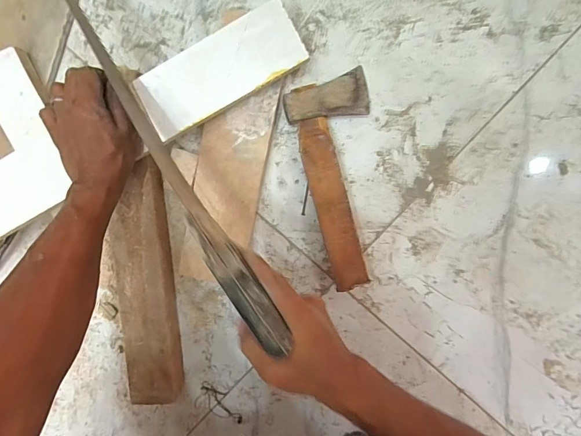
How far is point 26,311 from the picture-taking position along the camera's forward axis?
0.26m

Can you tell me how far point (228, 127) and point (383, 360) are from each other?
1.207 ft

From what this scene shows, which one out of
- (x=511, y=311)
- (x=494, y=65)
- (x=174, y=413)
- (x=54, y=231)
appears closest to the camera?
(x=54, y=231)

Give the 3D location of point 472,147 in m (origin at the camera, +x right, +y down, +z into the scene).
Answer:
(0.221, -0.086, 0.417)

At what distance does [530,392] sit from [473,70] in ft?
1.40

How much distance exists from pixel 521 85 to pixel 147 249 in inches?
19.22

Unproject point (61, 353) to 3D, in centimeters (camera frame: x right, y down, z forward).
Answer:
(-18.6, 11.0, 27.7)

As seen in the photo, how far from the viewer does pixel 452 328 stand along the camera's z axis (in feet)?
1.49

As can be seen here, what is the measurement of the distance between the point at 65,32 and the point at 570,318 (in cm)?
72.8

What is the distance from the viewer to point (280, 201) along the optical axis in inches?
17.47

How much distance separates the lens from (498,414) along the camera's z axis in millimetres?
471

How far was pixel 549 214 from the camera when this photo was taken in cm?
42.3

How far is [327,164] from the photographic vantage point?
1.336ft

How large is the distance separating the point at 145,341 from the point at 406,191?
1.261ft

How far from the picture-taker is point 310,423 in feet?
1.61

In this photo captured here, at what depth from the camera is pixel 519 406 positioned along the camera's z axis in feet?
1.53

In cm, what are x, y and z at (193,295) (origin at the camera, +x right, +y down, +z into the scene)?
(-13.4, 10.6, 47.1)

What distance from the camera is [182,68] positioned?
14.57 inches

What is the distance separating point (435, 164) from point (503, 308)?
0.21 metres

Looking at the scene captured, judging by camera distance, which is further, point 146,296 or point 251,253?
point 146,296

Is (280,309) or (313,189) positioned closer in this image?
(280,309)

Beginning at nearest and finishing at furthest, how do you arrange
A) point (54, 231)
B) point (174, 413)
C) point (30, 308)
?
point (30, 308) < point (54, 231) < point (174, 413)

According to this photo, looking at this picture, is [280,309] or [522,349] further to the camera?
[522,349]
